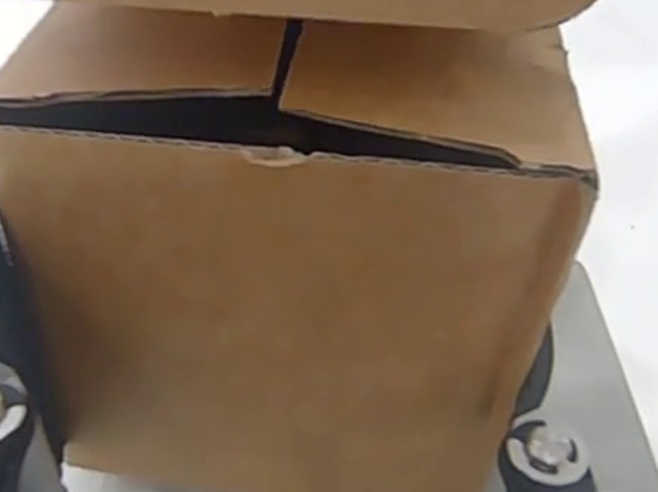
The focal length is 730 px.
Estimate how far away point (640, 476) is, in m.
0.090
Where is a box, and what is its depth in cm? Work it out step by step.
Position in the image: (294, 255)
Opposite edges: (12, 250), (564, 281)
Span in the image = √((564 - 12)² + (281 - 250)²) = 553 px
Real span ≈ 7.5 cm
Distance from the camera = focal length × real span / span in the image = 730 × 7.5 / 553 = 9.9 cm
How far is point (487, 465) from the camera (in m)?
0.116
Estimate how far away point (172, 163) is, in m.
0.091
